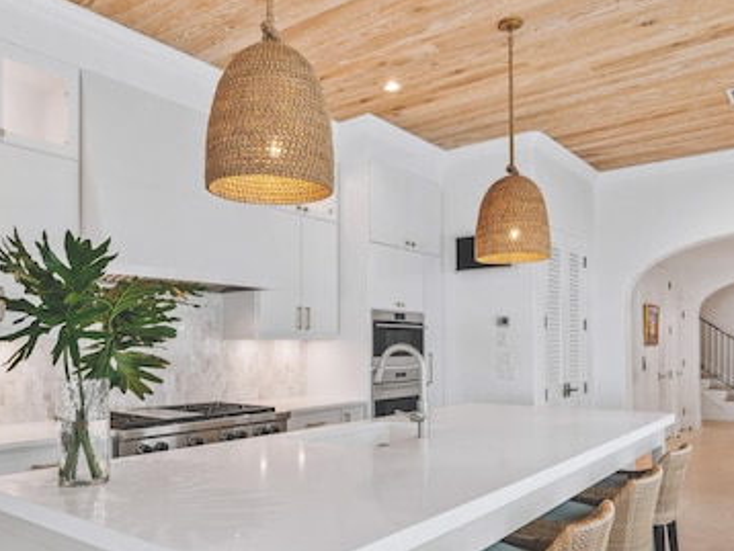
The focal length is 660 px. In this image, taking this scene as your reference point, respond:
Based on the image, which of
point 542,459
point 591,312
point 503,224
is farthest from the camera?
point 591,312

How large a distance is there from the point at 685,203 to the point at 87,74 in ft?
15.8

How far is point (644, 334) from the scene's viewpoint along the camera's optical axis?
8559mm

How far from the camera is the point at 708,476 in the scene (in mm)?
6383

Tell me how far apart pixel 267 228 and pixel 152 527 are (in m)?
3.15

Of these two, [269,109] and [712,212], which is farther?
[712,212]

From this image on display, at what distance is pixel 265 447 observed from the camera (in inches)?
92.1

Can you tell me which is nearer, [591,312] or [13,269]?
[13,269]

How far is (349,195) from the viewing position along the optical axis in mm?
4980

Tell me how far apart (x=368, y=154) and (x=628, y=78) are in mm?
1743

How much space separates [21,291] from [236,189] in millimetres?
1570

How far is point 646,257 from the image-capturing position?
5.99 m

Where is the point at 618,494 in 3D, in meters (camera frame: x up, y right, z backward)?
(-0.79, 0.90, -2.33)

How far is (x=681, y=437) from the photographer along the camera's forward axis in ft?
29.1

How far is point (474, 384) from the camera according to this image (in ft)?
17.6

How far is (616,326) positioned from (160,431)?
14.3ft

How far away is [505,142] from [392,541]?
4.55m

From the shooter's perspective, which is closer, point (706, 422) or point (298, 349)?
point (298, 349)

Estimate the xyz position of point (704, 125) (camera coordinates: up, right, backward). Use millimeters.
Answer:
(1062, 2458, -5131)

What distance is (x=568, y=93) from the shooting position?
4497 millimetres

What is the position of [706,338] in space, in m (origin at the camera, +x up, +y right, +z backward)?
(-1.24, 6.32, -12.60)

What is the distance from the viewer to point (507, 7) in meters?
3.41

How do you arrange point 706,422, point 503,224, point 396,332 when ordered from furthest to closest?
1. point 706,422
2. point 396,332
3. point 503,224
